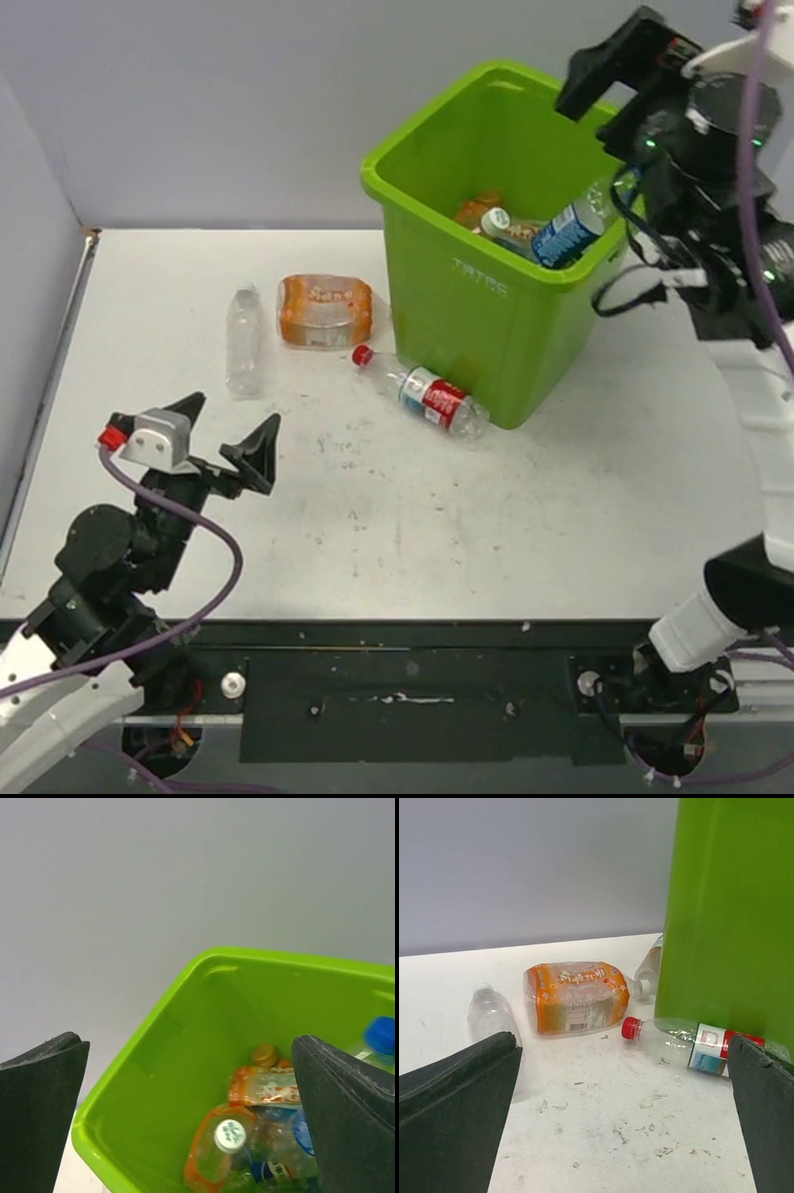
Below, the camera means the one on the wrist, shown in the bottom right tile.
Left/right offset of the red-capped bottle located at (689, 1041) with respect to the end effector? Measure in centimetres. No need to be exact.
Looks like 8 cm to the right.
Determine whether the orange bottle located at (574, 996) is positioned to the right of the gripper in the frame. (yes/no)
no
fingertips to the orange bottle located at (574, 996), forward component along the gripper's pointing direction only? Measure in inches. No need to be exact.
Around 10 in to go.
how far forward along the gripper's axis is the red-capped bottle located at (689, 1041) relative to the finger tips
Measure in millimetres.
180 mm or so.
